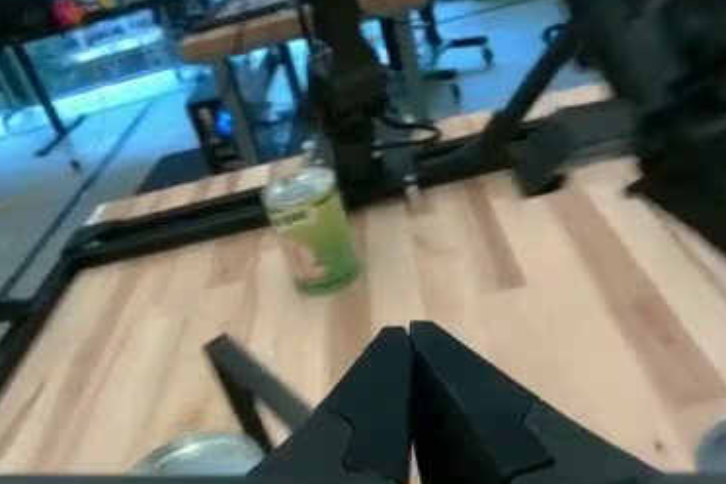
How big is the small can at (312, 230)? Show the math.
True span ≈ 11.4 cm
Edge pixels: (293, 173), (332, 290)
Apparent span = √((332 - 293)² + (290 - 173)²) = 123 px
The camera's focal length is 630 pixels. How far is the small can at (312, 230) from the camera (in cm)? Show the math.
Depth = focal length · true span / apparent span = 630 · 11.4 / 123 = 58.4 cm
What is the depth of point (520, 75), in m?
3.297
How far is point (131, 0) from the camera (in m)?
3.932
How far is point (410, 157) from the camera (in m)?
0.739
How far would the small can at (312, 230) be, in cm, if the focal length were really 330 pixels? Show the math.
Depth = focal length · true span / apparent span = 330 · 11.4 / 123 = 30.6 cm
